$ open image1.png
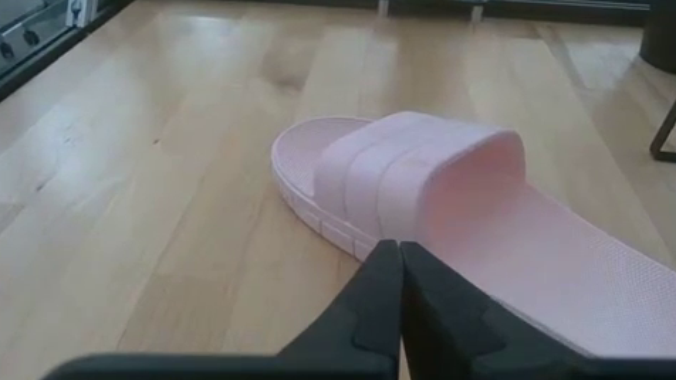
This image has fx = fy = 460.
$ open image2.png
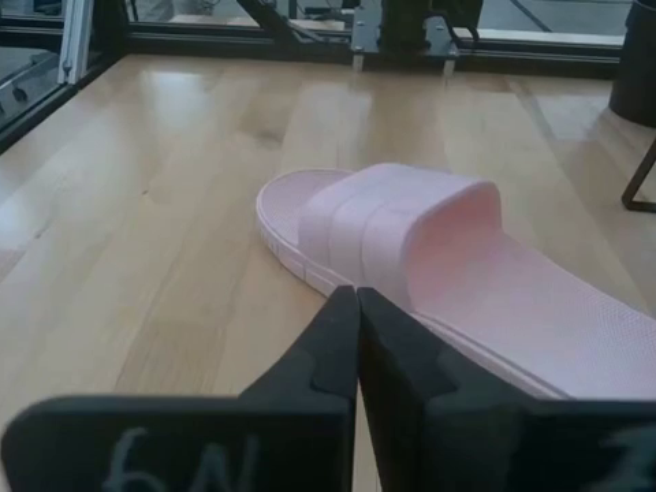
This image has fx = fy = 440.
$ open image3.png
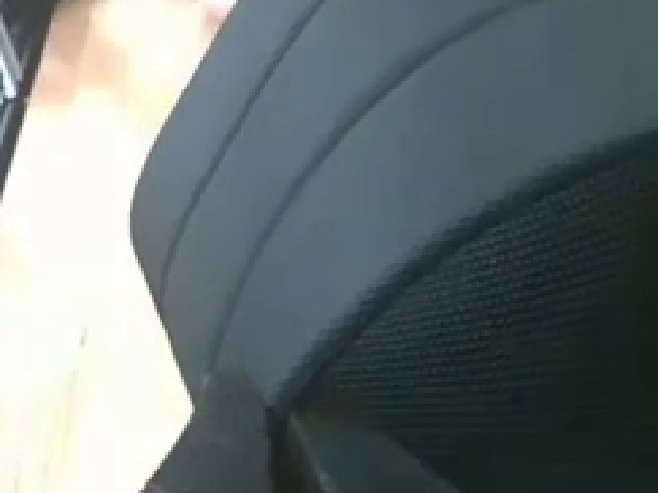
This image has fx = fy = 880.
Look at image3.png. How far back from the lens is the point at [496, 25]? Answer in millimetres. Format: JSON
{"result_mm": 99}
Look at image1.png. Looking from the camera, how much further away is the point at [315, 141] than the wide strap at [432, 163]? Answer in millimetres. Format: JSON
{"result_mm": 95}
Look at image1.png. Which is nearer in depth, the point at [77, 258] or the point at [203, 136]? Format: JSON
{"result": "point at [77, 258]"}
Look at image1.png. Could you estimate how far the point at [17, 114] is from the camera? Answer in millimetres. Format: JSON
{"result_mm": 348}
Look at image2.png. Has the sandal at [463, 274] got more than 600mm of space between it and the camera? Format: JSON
{"result": false}
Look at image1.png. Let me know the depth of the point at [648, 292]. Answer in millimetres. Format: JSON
{"result_mm": 194}
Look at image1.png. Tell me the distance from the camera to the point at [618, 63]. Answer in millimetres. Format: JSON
{"result_mm": 449}
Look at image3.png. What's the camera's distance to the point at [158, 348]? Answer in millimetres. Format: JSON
{"result_mm": 371}
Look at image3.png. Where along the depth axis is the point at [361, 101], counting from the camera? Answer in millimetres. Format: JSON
{"result_mm": 104}
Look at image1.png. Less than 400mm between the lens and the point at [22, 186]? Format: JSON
{"result": true}
